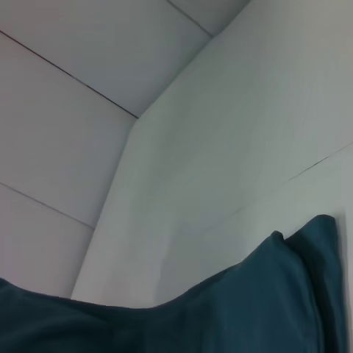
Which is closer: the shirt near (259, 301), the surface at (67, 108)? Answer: The shirt near (259, 301).
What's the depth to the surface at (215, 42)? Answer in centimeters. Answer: About 104.6cm.
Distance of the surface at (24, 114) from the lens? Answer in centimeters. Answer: About 113.0cm.
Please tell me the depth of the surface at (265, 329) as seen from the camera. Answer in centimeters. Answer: About 38.5cm.
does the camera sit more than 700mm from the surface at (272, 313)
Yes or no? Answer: No.
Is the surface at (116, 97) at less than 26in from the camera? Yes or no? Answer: No.
